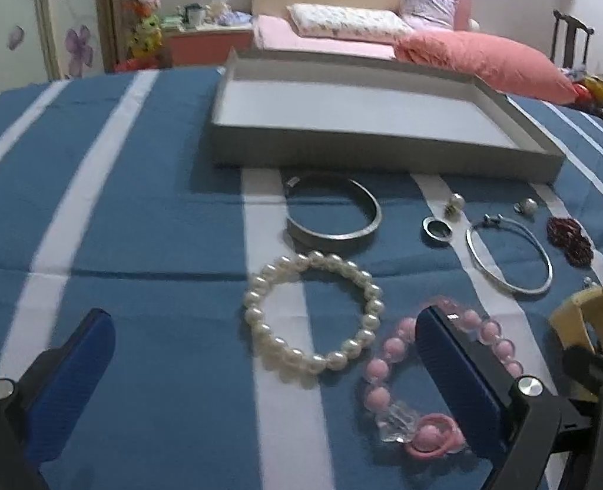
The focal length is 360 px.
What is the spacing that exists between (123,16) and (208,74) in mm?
1894

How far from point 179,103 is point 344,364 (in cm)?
30.4

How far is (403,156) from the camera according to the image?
26.5cm

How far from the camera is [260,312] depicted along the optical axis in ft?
0.561

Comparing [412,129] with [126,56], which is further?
[126,56]

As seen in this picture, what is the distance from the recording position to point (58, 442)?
0.205 feet

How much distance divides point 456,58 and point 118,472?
1.361 m

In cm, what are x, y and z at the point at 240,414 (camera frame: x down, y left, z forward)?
(7.3, 2.4, 14.1)

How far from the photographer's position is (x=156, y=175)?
9.72 inches

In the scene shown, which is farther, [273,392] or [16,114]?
[16,114]

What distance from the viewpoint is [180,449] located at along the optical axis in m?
0.126

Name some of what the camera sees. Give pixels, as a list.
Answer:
- pink bead bracelet (386, 351)
- pearl bracelet (254, 298)

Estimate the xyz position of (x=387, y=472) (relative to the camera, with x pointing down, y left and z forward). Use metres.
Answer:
(0.096, -0.038, 0.127)

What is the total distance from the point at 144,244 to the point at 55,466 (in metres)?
0.136

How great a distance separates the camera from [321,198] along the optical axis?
9.65 inches

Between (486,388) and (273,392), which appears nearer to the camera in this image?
(486,388)

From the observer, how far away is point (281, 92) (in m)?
0.369

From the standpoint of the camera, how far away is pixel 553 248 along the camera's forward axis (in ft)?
0.765
